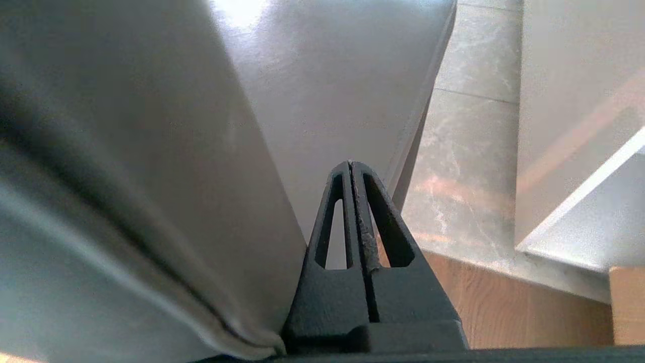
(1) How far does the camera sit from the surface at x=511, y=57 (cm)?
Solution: approximately 122.6 cm
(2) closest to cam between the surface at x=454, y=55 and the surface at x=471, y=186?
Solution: the surface at x=471, y=186
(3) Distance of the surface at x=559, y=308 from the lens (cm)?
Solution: approximately 69.5 cm
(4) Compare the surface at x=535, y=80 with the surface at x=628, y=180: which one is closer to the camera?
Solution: the surface at x=628, y=180
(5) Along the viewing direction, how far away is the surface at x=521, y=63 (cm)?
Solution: approximately 113.5 cm
